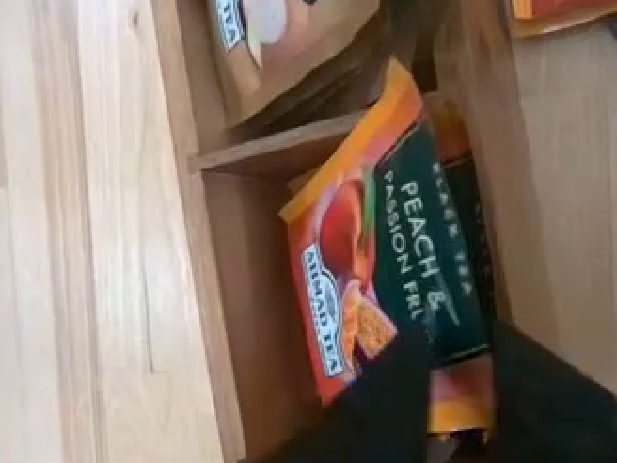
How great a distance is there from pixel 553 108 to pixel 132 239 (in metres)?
0.154

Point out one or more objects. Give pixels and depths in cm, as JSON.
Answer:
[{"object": "orange peach-and-passion-fruit sachet", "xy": [394, 285], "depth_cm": 10.9}]

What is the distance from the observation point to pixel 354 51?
116 mm

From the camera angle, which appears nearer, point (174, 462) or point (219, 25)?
point (219, 25)

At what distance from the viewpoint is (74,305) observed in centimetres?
25.0

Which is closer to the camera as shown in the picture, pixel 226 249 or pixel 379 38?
pixel 379 38

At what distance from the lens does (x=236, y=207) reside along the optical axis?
153mm

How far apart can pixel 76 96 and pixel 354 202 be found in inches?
6.64

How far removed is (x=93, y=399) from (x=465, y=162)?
18.9 centimetres

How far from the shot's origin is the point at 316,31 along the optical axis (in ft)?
0.395

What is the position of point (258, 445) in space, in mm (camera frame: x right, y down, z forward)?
(-11, 50, 143)

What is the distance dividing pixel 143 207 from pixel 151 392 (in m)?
0.067

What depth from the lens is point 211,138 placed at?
15.3cm

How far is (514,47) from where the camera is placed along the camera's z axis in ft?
0.530

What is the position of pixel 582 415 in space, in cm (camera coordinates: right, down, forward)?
(3.2, 2.2, 6.8)

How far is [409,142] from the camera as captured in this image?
108mm

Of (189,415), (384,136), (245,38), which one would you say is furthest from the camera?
(189,415)

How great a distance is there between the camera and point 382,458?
63 millimetres
